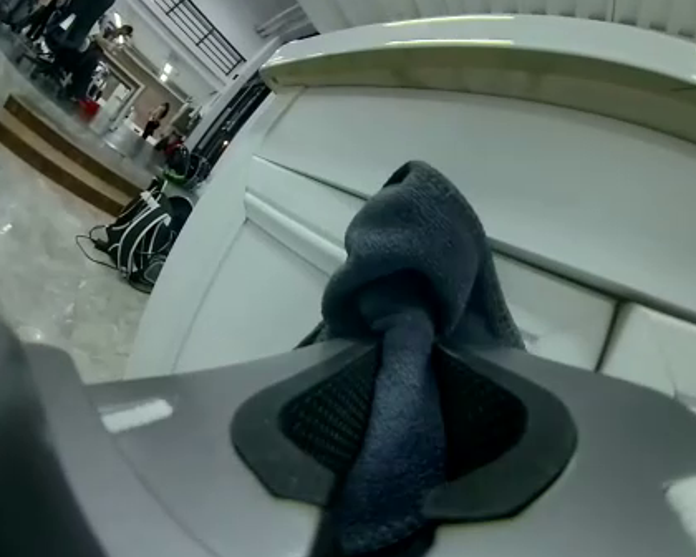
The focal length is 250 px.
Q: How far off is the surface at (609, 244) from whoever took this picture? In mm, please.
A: 65 millimetres
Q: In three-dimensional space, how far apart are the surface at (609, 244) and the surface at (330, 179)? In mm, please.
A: 153 millimetres
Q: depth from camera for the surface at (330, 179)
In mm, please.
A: 152 millimetres
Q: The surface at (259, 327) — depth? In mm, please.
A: 162 millimetres
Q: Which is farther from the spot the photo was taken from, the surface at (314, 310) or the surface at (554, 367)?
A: the surface at (314, 310)
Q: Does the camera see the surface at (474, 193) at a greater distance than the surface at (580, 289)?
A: yes
